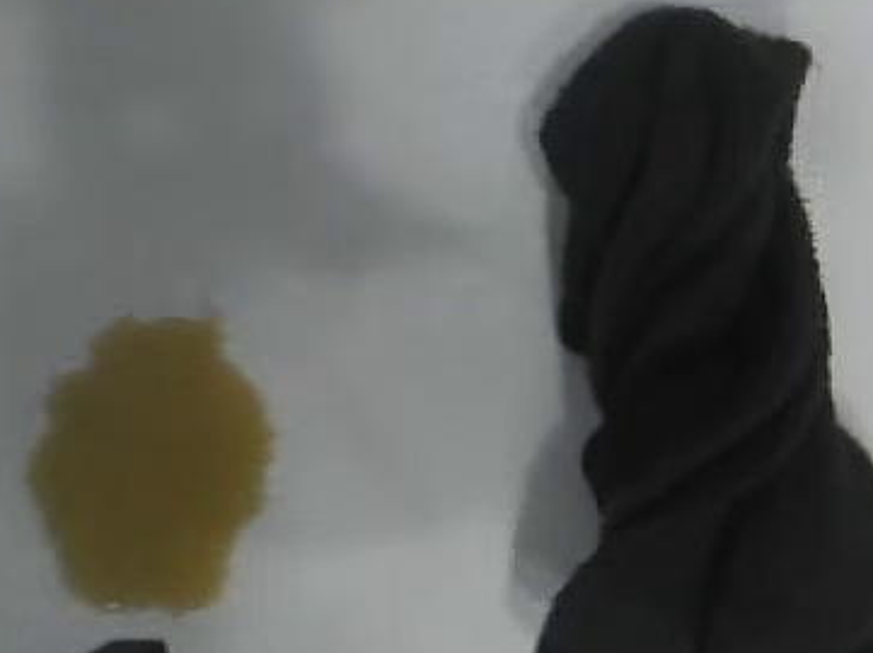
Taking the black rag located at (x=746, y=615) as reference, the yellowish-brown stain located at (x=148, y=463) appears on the left side in the photo.
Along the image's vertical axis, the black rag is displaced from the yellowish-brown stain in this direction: down.
